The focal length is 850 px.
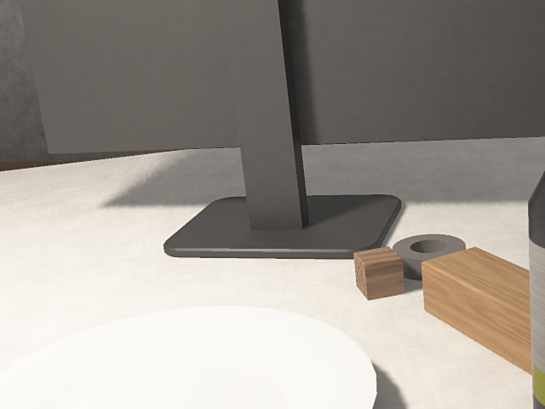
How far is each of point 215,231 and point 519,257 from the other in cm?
30.2

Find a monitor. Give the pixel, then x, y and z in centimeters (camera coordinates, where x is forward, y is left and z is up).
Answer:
(283,97), at (80.4, -1.1, 10.1)

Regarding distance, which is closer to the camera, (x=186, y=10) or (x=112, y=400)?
(x=112, y=400)

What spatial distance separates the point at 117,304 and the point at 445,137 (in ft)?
1.108

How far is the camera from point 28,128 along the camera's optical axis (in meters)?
4.879

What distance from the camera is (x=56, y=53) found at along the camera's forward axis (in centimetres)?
89.5

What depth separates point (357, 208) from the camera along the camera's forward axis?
88.7 centimetres

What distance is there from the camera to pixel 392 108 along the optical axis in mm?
802

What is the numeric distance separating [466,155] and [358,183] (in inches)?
6.38

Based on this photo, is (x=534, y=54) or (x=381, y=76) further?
(x=381, y=76)

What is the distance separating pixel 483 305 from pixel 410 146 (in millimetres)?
595

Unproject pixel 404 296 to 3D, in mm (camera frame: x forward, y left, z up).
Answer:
(686, -107, -75)

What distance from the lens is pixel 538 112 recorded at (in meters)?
0.761

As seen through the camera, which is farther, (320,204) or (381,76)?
(320,204)

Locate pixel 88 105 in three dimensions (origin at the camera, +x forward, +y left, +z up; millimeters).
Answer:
(902, 195, 105)

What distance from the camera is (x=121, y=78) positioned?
2.889ft

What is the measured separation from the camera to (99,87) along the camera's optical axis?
0.892 meters

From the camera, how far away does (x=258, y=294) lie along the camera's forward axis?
72.5 cm
